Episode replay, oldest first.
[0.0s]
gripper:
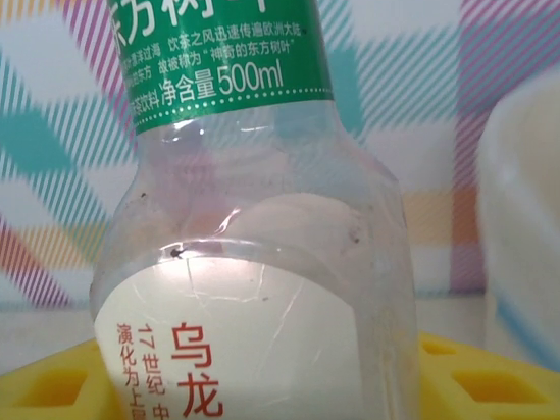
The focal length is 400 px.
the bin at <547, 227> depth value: 20.8 centimeters
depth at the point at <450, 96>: 37.4 centimeters
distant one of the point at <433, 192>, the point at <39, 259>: The point at <39, 259>
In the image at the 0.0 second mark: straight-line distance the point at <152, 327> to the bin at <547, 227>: 21.6 centimeters
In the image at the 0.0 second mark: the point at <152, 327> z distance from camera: 6.0 centimeters
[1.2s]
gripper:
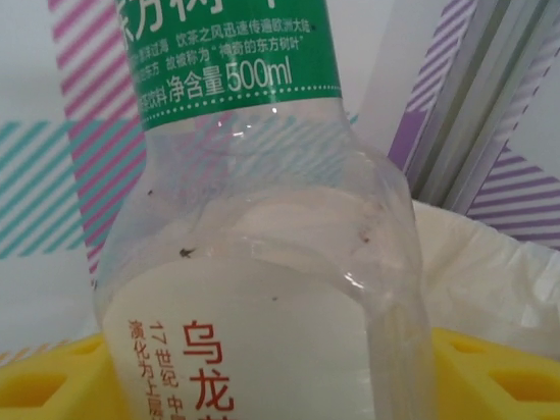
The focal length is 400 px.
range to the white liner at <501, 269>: 24.3 centimeters
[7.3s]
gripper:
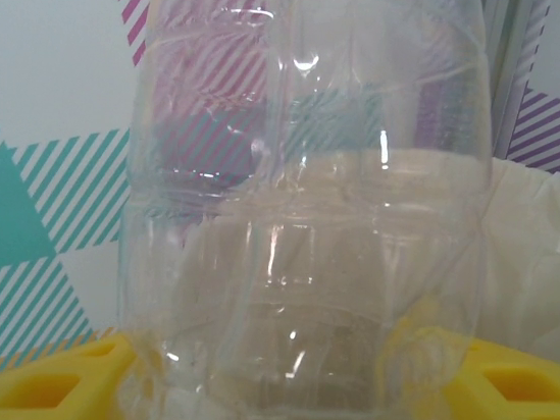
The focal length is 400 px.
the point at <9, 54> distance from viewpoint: 21.9 centimeters
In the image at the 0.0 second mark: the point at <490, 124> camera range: 28.3 centimeters
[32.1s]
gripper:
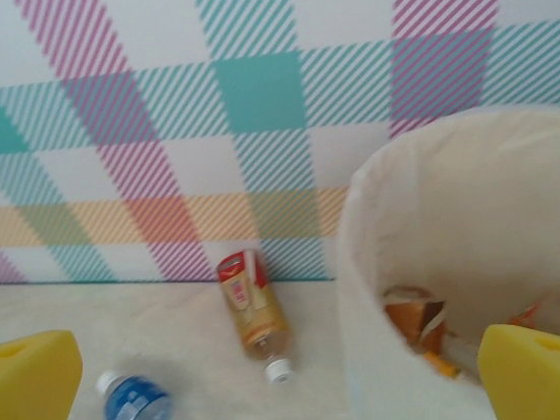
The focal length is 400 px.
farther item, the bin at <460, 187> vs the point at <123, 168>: The point at <123, 168>
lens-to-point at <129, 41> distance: 38.5 centimeters
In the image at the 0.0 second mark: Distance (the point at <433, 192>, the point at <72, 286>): 57.7 centimeters
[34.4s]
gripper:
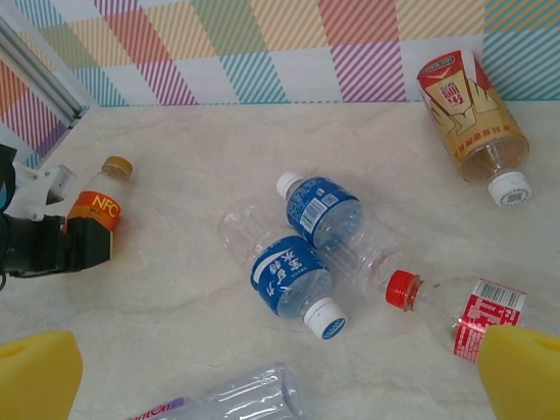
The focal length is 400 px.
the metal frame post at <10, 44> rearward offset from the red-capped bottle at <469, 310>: 42.3 centimeters
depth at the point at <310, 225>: 37.9 centimeters
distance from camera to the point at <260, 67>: 56.8 centimeters
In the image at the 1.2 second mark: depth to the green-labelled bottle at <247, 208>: 6.7 centimeters
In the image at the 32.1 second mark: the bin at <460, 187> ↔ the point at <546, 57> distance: 15.4 centimeters
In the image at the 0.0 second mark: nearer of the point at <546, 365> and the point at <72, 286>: The point at <546, 365>
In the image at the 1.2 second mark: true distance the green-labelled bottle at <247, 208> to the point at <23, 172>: 18.6 centimeters
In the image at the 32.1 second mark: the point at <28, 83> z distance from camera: 42.7 centimeters
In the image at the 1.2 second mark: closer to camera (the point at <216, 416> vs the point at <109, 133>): The point at <216, 416>
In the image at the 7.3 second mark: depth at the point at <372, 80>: 27.4 centimeters
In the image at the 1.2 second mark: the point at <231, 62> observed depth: 7.1 centimeters
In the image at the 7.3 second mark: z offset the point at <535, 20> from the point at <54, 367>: 20.3 centimeters
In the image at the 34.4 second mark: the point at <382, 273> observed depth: 33.7 centimeters
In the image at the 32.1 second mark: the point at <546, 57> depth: 36.7 centimeters
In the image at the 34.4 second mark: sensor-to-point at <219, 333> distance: 40.3 centimeters
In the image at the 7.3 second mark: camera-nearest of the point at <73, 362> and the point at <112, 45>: The point at <73, 362>
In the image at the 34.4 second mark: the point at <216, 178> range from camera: 54.1 centimeters
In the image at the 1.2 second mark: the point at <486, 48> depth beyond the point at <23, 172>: 4.4 centimeters
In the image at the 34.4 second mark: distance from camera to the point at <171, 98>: 69.7 centimeters
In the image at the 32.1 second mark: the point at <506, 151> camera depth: 33.8 centimeters
